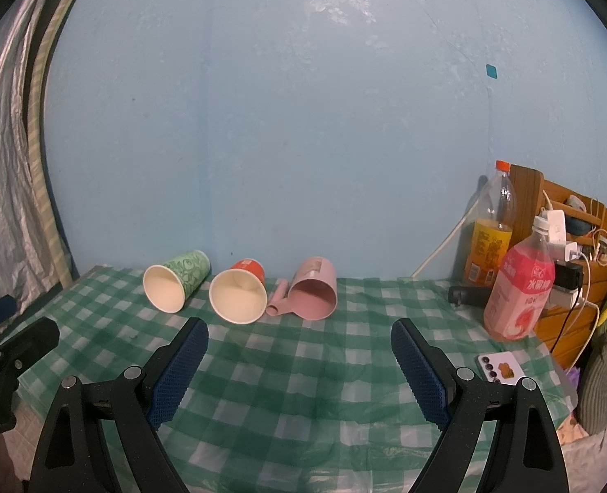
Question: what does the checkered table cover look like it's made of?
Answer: thin, shiny plastic

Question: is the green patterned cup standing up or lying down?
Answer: the green patterned cup is lying on its side.

Question: What is the Euclidean distance between the point at (485, 142) and the orange drink bottle @ (491, 234)? Answer in centimeters. Format: JSON
Answer: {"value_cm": 19.2}

Question: How far does the phone @ (500, 369) lie from the point of view of this shot? Answer in centimeters. Format: JSON
Answer: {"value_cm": 24.0}

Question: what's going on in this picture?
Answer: two gripper jaws reach over a table with a checkered cover, where three cups lie in a row near a blue wall and a couple of bottles and a phone sit off to the right.

